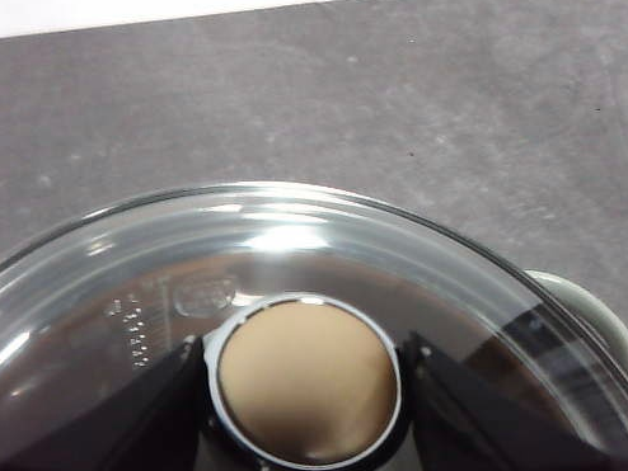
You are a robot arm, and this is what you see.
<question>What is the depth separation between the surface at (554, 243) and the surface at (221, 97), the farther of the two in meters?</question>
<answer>Roughly 0.087 m farther from the camera.</answer>
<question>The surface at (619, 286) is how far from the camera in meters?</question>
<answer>About 0.425 m.</answer>
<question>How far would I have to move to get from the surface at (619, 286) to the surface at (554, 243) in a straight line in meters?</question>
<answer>That's roughly 0.054 m.</answer>
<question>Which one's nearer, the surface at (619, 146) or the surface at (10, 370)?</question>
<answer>Pretty sure it's the surface at (10, 370).</answer>
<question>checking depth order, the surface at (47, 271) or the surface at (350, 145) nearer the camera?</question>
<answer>The surface at (47, 271) is closer.</answer>
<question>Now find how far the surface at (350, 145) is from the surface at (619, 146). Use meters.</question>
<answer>Around 0.260 m, point to point.</answer>
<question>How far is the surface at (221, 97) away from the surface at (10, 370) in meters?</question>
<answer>About 0.402 m, straight-line.</answer>
